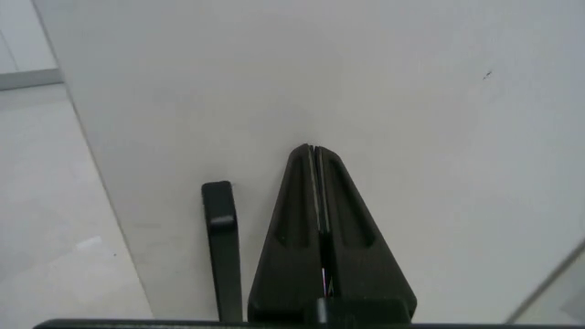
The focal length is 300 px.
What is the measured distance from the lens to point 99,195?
1.073m
